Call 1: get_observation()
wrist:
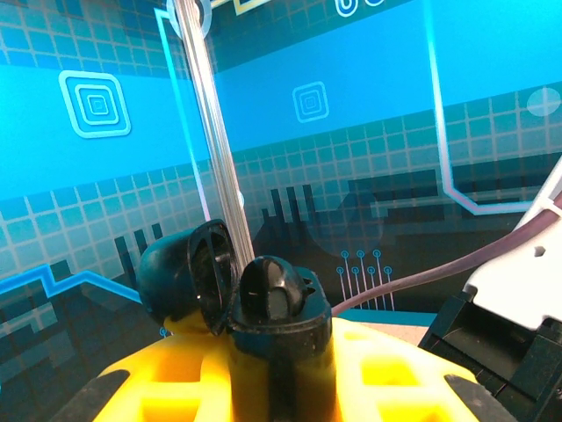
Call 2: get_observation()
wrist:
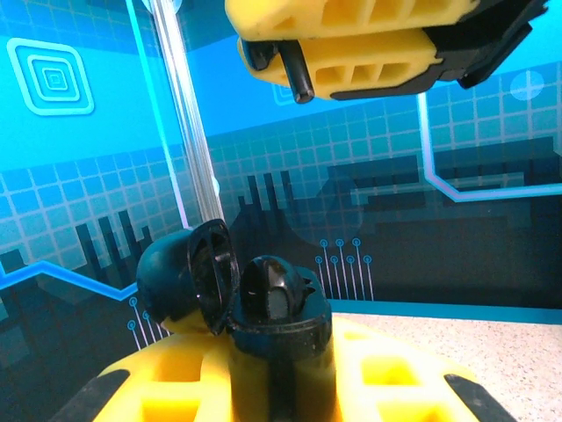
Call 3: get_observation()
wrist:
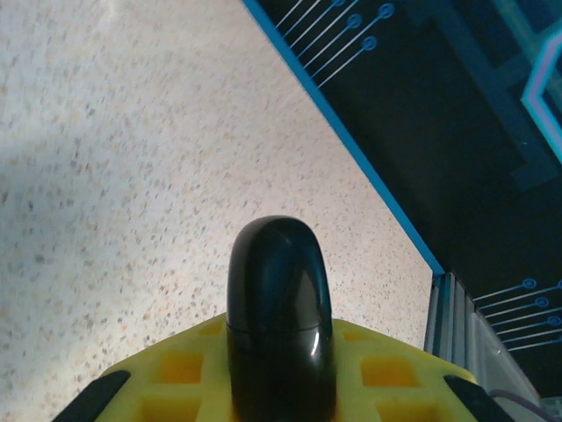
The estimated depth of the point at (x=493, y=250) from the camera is fifty-one centimetres.
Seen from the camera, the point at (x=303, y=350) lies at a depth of six centimetres.
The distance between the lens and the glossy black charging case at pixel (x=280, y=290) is six centimetres.
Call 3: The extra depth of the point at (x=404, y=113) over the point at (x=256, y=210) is twenty centimetres.
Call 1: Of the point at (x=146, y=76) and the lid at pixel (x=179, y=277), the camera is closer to the lid at pixel (x=179, y=277).
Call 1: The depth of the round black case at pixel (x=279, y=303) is six centimetres.
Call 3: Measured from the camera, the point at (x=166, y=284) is twenty centimetres away.
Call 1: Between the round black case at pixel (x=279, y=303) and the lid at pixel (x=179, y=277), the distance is two centimetres.
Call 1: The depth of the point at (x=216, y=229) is nine centimetres.
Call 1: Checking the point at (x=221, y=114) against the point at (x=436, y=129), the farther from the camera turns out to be the point at (x=221, y=114).
